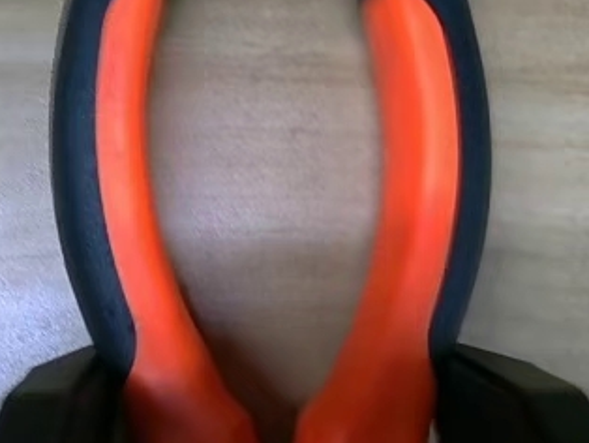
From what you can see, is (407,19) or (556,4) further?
(556,4)

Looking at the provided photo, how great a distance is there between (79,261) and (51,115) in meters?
0.02

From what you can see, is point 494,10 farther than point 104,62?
Yes

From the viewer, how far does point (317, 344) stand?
4.08 inches

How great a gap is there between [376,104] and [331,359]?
0.04 meters

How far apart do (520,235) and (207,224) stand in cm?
4.6

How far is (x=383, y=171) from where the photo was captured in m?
0.11

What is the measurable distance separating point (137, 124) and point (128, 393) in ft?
0.11

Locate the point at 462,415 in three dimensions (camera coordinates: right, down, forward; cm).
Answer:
(2.0, 2.4, 9.1)

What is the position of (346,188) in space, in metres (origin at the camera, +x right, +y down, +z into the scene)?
(0.007, -0.004, 0.109)

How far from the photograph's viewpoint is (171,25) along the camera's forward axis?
0.11 metres

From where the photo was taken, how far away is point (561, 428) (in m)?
0.07

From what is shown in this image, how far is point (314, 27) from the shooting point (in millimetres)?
113

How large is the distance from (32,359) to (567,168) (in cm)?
8.3

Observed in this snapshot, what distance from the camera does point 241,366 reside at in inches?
3.98

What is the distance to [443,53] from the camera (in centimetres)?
9.7

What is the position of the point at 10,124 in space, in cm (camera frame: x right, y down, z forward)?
(-4.1, -1.4, 10.4)

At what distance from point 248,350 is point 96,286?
0.96 inches

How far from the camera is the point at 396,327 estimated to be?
9.3 centimetres

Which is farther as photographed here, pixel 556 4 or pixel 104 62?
pixel 556 4

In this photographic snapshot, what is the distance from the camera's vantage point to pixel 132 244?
0.09 m
